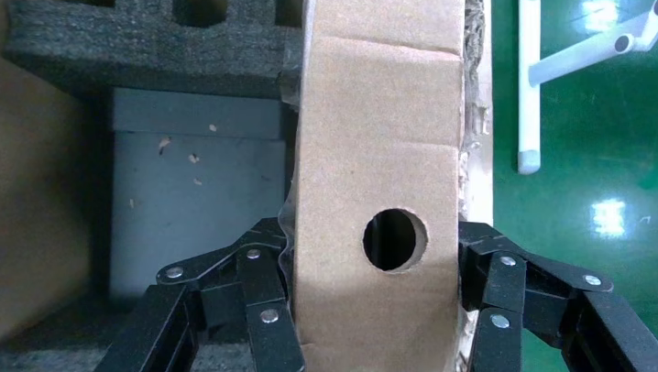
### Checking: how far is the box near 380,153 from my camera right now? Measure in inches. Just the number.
4.8

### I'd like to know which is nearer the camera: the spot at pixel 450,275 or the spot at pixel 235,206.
spot at pixel 450,275

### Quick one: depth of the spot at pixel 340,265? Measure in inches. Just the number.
4.7

